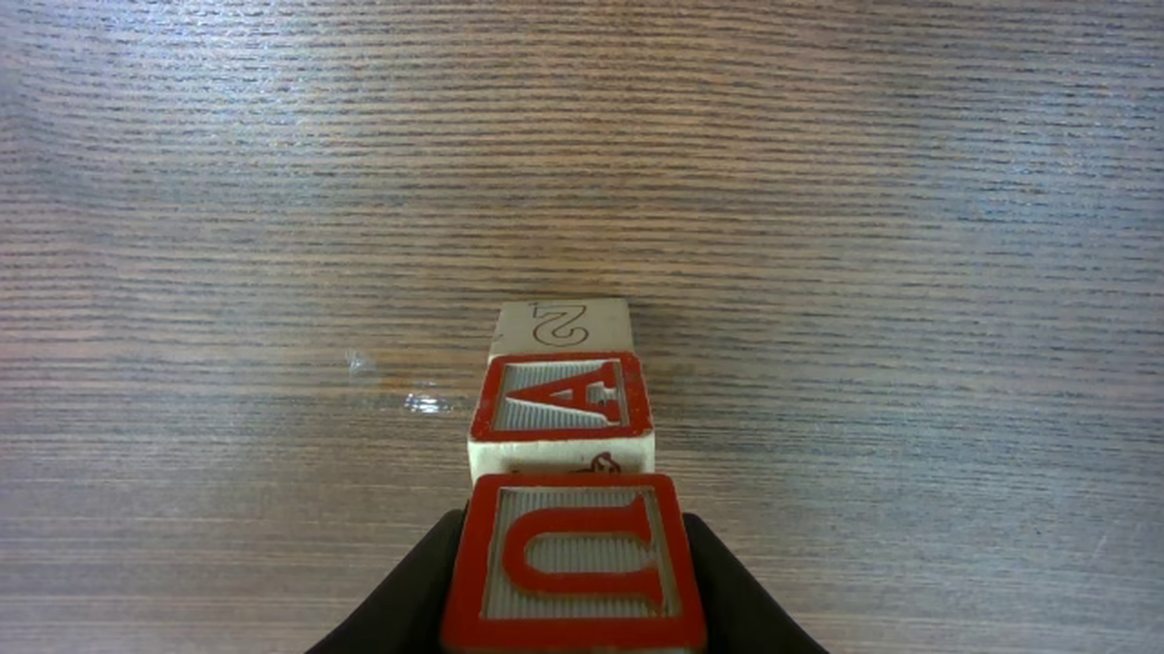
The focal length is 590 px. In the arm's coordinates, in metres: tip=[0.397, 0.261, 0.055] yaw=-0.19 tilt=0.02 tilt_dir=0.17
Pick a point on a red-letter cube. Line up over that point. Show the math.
Red-letter cube: at (571, 573)
Spot straight below the gripper: (573, 357)
Gap right in the picture ≈ 0.000 m
Gap up in the picture ≈ 0.011 m (as if seen from straight overhead; perspective puts the point's pixel below the landing spot)
Picture right, in the arm's axes = (cos(yaw), sin(yaw)) = (cos(-0.19), sin(-0.19)) = (0.982, -0.189)
Picture up, in the arm's axes = (-sin(yaw), cos(yaw)) = (0.189, 0.982)
Move = gap right * picture right + gap up * picture up = 0.000 * (0.982, -0.189) + 0.011 * (0.189, 0.982) = (0.002, 0.011) m
Goal = tip + move = (0.397, 0.261) + (0.002, 0.011) = (0.399, 0.272) m
Distance to move = sqrt(0.002^2 + 0.011^2) = 0.011 m
Lined up already (within 0.02 m)? 0.011 < 0.02, so yes
